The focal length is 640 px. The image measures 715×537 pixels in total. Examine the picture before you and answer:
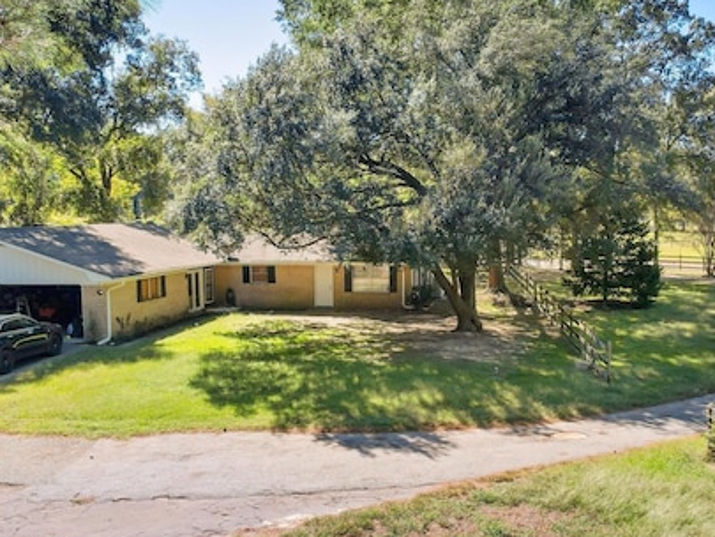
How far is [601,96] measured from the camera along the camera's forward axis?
61.8 ft

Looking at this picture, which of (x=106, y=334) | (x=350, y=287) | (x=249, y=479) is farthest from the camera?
(x=350, y=287)

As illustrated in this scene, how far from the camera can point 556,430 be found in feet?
40.4

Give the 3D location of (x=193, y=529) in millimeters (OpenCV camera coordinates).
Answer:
(-2098, 3375, 8360)

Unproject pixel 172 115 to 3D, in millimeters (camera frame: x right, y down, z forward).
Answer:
(-10379, -8618, 38426)

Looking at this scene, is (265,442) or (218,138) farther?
(218,138)

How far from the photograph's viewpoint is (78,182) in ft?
134

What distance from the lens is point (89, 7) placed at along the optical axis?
23.8 feet

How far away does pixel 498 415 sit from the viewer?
13.1 m

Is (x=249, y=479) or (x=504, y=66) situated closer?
(x=249, y=479)

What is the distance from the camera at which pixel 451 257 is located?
1794 cm

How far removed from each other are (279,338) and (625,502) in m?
14.3

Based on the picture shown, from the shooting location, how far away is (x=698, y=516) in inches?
317

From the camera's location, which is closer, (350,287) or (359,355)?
(359,355)

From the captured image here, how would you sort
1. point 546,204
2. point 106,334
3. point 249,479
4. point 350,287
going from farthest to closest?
point 350,287 > point 106,334 > point 546,204 > point 249,479

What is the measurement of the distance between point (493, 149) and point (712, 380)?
28.1 ft

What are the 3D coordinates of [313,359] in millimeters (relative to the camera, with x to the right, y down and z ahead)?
(-1192, 2562, 17979)

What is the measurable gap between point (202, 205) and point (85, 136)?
1405 cm

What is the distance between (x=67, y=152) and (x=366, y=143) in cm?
2080

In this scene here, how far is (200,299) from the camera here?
27479 millimetres

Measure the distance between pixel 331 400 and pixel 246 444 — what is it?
283 centimetres

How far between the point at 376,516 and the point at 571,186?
12.4 metres

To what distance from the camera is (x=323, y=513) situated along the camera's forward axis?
870cm
